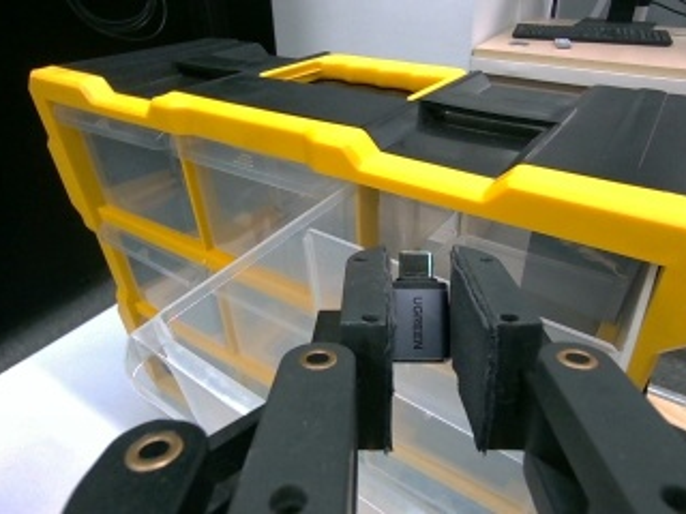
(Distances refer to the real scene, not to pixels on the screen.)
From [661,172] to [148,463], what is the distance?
6.68 inches

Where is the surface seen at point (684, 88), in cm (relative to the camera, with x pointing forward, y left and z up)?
(101.7, -79.6, 39.2)

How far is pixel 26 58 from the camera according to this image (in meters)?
1.177

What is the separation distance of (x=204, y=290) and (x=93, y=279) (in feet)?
5.131

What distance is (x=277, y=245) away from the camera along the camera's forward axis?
0.558 feet

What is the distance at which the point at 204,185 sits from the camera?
11.01 inches

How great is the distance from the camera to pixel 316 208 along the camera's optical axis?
0.600ft

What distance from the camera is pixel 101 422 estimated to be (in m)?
0.465

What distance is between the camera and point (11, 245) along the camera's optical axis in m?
1.305

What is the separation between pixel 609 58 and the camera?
1.139 m

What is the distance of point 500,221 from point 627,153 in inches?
2.23

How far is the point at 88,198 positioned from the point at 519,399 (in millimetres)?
367

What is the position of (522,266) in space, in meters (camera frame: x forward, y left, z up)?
(0.175, -0.069, -0.004)

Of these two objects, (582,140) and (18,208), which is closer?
(582,140)

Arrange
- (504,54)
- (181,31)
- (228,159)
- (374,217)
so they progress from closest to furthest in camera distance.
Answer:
(374,217) → (228,159) → (504,54) → (181,31)

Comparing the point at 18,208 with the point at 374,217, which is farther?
the point at 18,208

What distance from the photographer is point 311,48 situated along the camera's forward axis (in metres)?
1.519
